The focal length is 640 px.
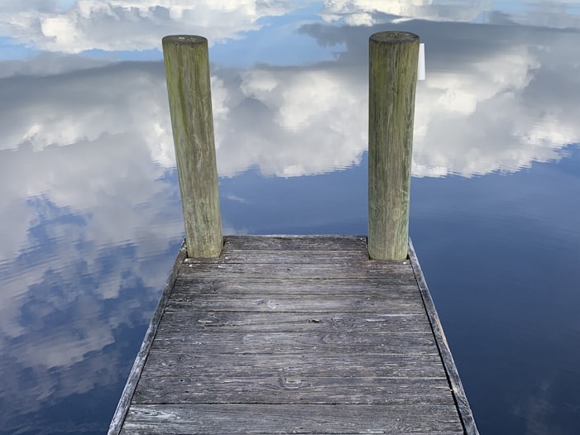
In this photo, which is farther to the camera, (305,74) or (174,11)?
(174,11)

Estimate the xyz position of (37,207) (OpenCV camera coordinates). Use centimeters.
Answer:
(-383, -15, 974)

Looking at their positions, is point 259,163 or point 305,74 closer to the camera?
point 259,163

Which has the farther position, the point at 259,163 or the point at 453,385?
the point at 259,163

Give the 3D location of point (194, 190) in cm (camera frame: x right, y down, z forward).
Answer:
(-70, -19, 468)

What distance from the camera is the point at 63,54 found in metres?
17.4

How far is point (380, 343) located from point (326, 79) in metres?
11.6

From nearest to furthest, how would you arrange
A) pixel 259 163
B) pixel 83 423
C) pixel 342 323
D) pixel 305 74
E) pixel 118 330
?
pixel 342 323 → pixel 83 423 → pixel 118 330 → pixel 259 163 → pixel 305 74

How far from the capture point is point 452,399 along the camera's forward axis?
332 cm

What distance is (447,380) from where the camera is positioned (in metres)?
3.46

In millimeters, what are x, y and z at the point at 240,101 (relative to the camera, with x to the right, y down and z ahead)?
(-1045, -2444, 13600)

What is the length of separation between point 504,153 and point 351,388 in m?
9.02

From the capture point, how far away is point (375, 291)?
14.4 feet

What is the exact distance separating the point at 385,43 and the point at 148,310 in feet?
15.2

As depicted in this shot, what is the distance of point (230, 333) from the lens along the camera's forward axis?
393 cm

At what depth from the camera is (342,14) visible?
21.6m

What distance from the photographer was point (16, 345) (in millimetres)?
6637

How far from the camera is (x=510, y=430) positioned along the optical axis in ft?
18.0

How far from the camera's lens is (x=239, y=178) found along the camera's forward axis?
10.9m

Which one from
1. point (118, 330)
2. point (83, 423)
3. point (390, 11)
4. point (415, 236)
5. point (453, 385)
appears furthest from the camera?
point (390, 11)

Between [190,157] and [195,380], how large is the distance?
1734 millimetres

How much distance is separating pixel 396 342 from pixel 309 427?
92cm

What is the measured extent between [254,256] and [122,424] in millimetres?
1965
